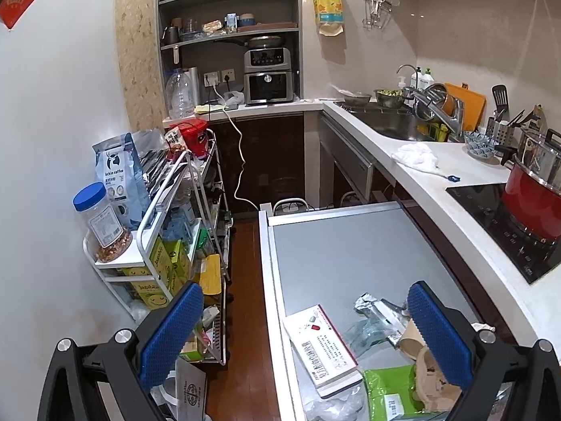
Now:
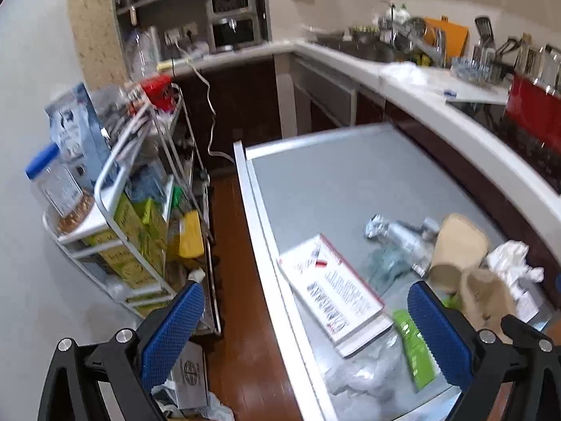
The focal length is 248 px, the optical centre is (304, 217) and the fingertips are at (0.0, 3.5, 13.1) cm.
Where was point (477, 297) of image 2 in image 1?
[428, 368]
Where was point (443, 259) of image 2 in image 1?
[411, 335]
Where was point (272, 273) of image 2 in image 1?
[278, 328]
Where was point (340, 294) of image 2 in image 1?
[326, 352]
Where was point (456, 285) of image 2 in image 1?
[417, 355]
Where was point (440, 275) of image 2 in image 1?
[407, 346]
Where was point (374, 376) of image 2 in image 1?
[340, 413]
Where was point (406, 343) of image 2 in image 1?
[369, 394]
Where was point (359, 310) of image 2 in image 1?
[338, 365]
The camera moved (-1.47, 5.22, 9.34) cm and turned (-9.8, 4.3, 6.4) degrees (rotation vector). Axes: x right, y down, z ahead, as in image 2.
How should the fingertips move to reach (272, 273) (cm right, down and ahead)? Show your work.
Match in image 1: (278, 328)
Lens distortion: too large to triangulate
Depth by eye ≈ 29.0 cm
Right of the camera ≈ -3.8 cm
Down from the camera ≈ 6.7 cm
Offset = (right, down, depth) - fingertips = (-3.8, 6.7, 29.0) - (0.0, 3.5, 13.1) = (-3.8, 3.2, 15.9) cm
Would the fingertips close on that exact spot? no
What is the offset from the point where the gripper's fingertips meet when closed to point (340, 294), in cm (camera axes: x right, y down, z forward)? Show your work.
Match in image 1: (326, 352)
Lens distortion: too large to triangulate
Depth by eye ≈ 26.2 cm
Right of the camera ≈ 4.0 cm
Down from the camera ≈ 8.5 cm
Offset = (right, down, depth) - fingertips = (4.0, 8.5, 26.2) - (0.0, 3.5, 13.1) = (4.0, 5.0, 13.1) cm
Would the fingertips close on that exact spot? no
